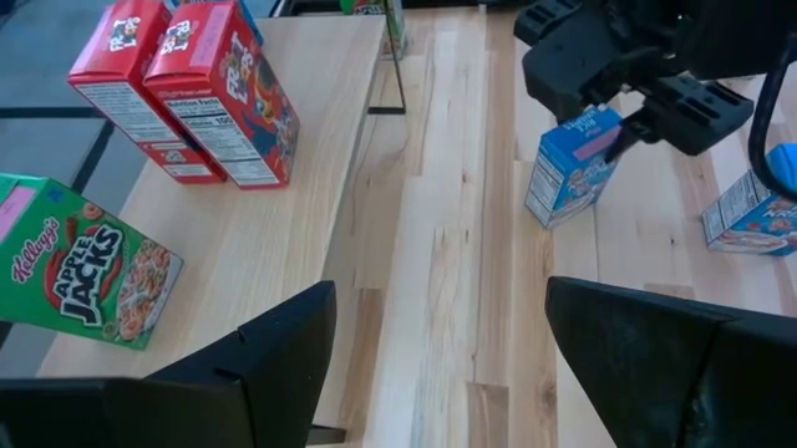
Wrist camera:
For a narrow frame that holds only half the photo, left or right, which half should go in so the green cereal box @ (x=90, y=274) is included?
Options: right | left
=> left
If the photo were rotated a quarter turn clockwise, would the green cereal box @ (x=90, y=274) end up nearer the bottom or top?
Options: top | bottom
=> top
